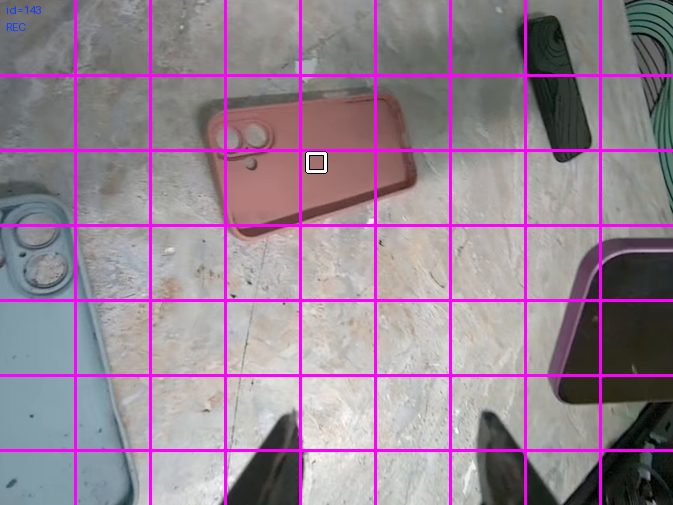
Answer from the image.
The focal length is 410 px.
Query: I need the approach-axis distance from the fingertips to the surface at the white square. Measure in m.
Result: 0.204 m.
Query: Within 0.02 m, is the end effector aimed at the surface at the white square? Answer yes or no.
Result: No.
